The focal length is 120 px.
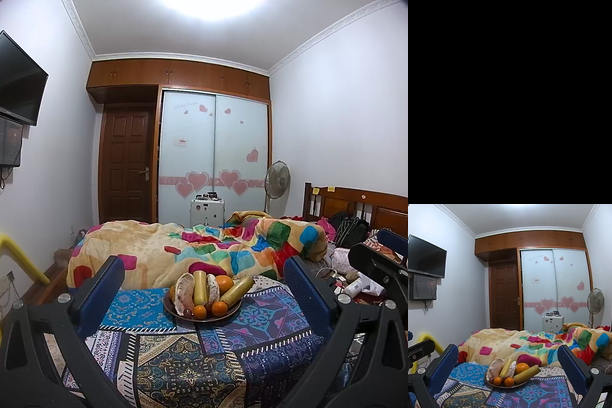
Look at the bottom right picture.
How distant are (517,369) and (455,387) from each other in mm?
263

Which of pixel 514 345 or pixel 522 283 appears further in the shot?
pixel 522 283

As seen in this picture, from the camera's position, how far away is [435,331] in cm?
137.0

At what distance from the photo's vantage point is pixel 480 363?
2.432ft

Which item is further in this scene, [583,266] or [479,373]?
[583,266]

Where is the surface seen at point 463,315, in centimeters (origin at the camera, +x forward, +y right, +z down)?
(209.1, -87.4, 17.0)

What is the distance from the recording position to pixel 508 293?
302.8 cm

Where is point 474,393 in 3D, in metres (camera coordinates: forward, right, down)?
(0.322, -0.128, 0.309)

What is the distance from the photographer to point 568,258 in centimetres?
210.9

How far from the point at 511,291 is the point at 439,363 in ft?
9.724

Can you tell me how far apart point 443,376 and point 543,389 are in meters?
0.401

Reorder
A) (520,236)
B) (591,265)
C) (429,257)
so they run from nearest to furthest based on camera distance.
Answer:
(429,257) → (591,265) → (520,236)

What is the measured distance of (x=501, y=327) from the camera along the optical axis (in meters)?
3.085

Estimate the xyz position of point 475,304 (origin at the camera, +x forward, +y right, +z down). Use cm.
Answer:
(257.4, -77.9, -2.9)

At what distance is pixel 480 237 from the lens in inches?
97.17

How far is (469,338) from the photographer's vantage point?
0.987 meters

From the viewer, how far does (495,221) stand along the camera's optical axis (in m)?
1.979

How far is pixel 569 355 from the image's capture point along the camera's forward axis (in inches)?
3.62

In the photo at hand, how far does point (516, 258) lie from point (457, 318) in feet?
6.727

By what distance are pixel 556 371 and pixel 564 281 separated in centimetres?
208.1

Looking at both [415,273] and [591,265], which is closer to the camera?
[415,273]

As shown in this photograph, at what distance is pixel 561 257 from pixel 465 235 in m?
2.051

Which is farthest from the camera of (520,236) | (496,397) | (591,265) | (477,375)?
(520,236)
